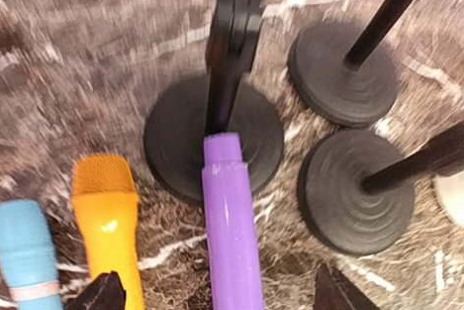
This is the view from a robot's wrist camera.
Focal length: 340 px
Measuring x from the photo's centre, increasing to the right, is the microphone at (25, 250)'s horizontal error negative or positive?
negative
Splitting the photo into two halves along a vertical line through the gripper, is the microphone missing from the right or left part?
right
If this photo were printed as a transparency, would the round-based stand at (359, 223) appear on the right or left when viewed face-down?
left
